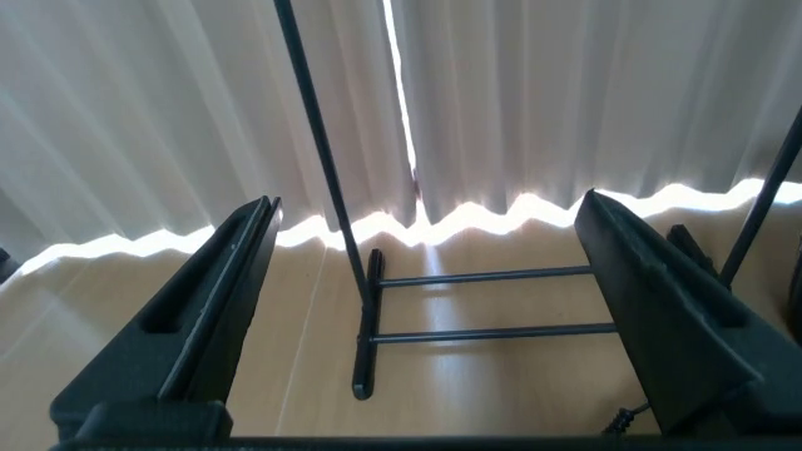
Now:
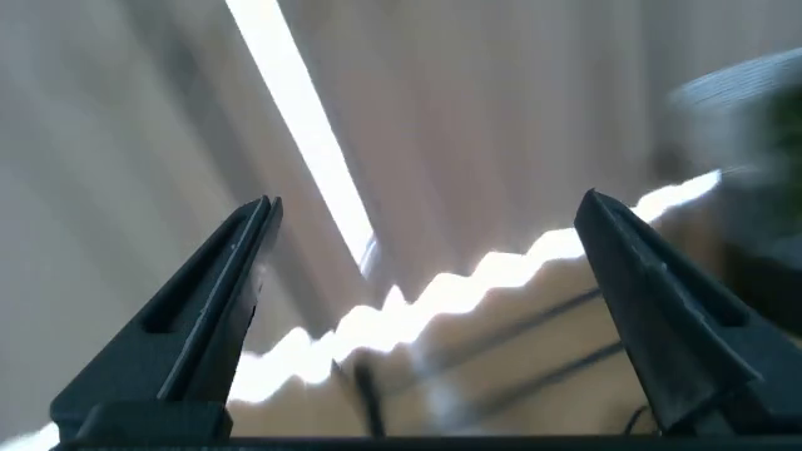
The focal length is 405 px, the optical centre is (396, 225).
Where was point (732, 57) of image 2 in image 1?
out of view
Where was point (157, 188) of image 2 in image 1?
[217, 24]
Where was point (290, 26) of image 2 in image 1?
out of view
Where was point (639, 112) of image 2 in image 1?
[786, 71]
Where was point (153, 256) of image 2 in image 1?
[205, 94]
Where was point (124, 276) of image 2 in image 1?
[176, 107]
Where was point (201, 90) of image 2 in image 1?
out of view
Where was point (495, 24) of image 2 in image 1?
out of view
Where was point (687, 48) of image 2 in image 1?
out of view
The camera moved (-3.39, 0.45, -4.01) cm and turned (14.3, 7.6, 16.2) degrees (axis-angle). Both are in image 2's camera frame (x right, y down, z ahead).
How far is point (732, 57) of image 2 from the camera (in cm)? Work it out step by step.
Match in image 1: out of view, so can't triangulate
Depth by eye ~ 103.6 cm
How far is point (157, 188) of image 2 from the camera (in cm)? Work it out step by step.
Match in image 1: (217, 24)
Lens distortion: small
Corrected for the turn = (217, 24) rotated by (-14.3, -7.6, -16.2) degrees = (129, 190)
Parallax in x = 129 - 157 = -28 px
Pixels from centre = 129 - 396 = -267 px
Depth = (focal length * move right - pixels from centre * move ahead) / parallax = (405 * (-3.39) - (-267) * (-4.01)) / (-28) = (-1372.95 - 1070.67) / (-28) = -2443.62 / (-28) = 87.3 cm
